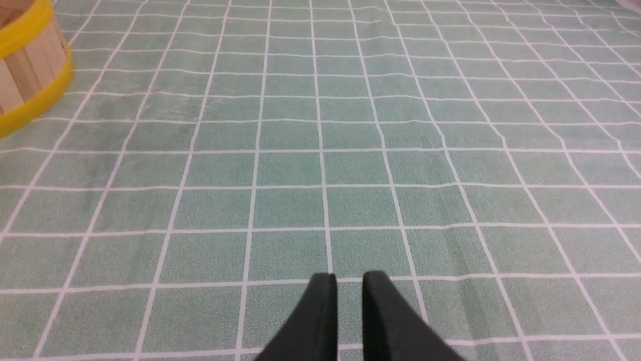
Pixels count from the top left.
Query: quick q: the point at <47, 298> under 30 cm from the cam? Yes or no?
Result: yes
Query: Seen from the camera, which is farther off, the point at <394, 17> or the point at <541, 71>?
Result: Looks like the point at <394, 17>.
Query: For this image, determine the depth of the point at <390, 107>. I need it in centimetres.
Result: 39.5 cm or so.
Query: Could you work out the distance between the point at <390, 107> and the point at <178, 185>? I need it in centimetres.
Result: It's about 19.0 cm.
